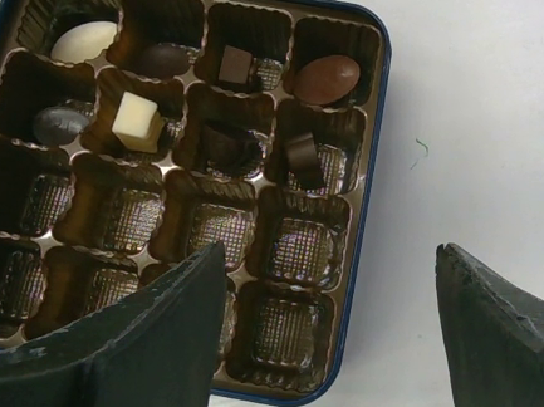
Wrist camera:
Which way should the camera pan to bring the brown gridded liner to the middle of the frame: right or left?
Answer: left
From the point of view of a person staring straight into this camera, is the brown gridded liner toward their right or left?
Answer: right
